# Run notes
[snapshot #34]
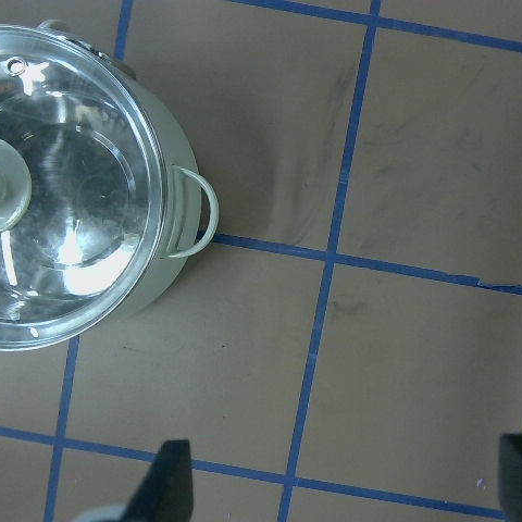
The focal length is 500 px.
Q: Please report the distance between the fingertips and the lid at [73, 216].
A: 30.7 centimetres.
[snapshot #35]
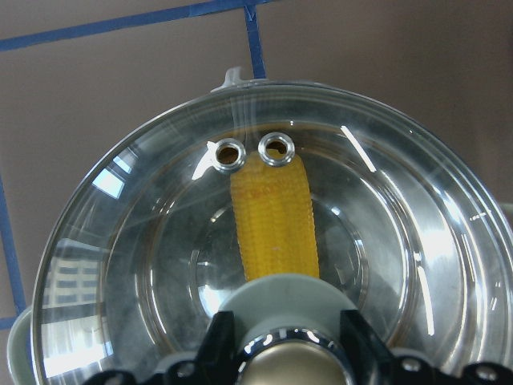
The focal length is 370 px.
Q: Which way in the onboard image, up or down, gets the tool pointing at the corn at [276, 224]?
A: Up.
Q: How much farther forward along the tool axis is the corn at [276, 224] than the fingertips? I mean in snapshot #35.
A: 6.6 centimetres.
